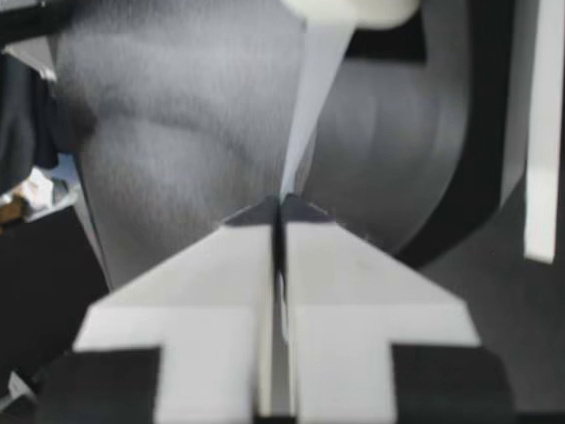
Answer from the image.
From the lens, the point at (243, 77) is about 26 centimetres away.
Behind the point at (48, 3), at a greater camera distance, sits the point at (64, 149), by 34 centimetres.
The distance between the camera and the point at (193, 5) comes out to 27 centimetres.
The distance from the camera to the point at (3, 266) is 171 centimetres.
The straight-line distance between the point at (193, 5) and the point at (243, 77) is 4 centimetres.
